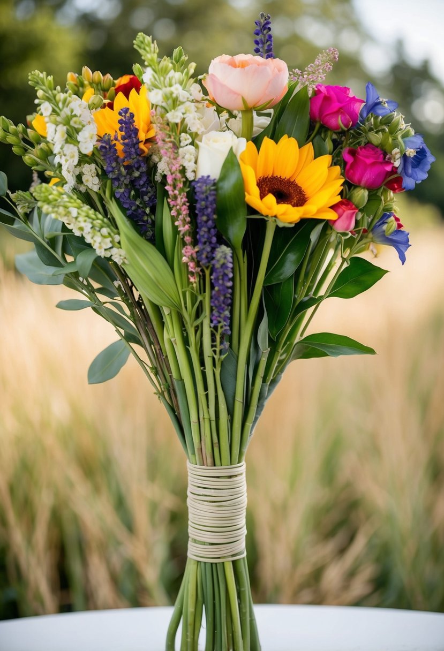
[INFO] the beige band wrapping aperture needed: 6.4 cm
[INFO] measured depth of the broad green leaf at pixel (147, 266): 98.8 cm
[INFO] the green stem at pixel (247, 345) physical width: 0.9 cm
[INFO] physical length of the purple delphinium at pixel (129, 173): 13.6 cm
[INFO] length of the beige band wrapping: 10.9 cm
